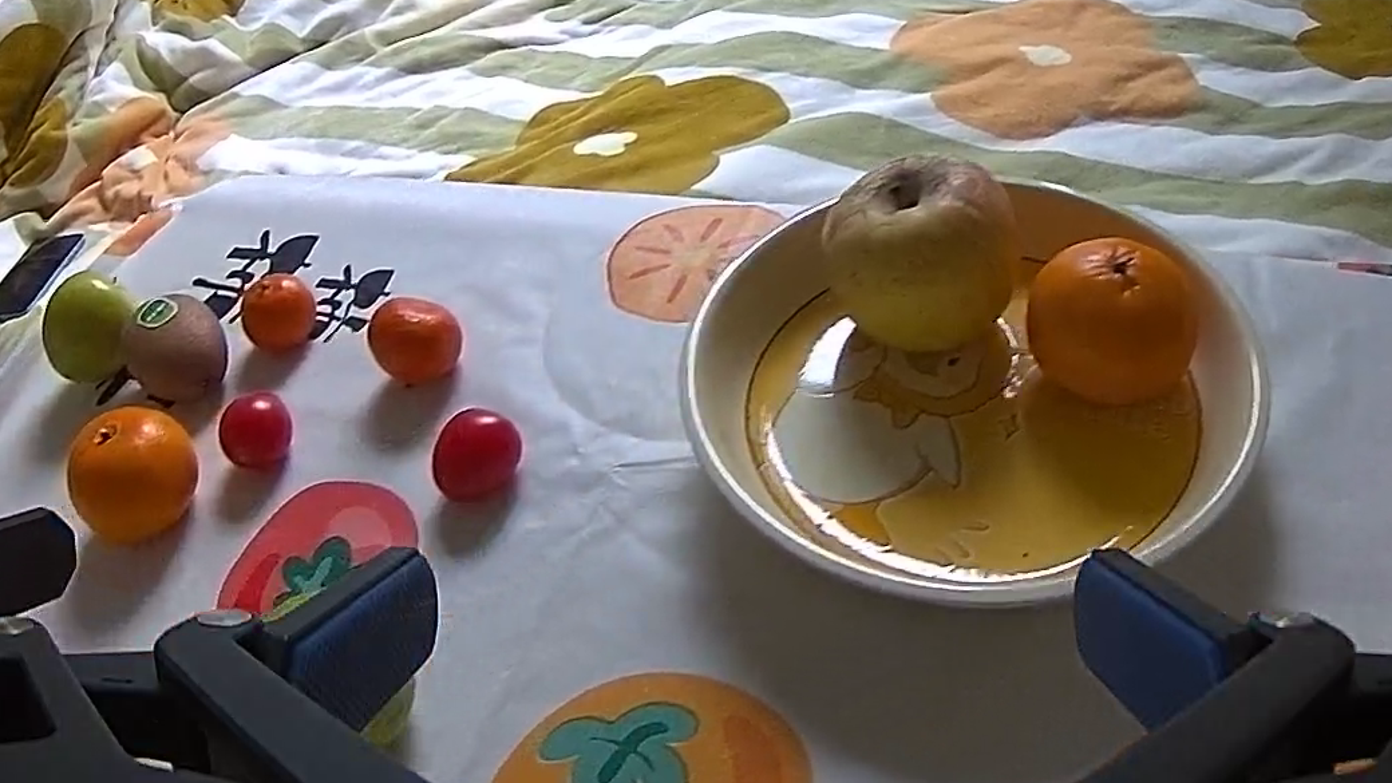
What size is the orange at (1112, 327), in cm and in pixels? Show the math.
Real size ~ 5.6 cm
Endpoints: (1112, 237), (1112, 404)
Size in pixels = 404 - 237 = 167 px
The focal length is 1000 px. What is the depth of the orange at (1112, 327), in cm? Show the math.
Depth = focal length * real size / size in pixels = 1000 * 5.6 / 167 = 33.5 cm
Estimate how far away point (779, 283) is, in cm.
38.4
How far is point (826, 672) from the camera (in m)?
0.285
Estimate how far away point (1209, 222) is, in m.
0.678
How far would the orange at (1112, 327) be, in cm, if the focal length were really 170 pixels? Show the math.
Depth = focal length * real size / size in pixels = 170 * 5.6 / 167 = 5.7 cm
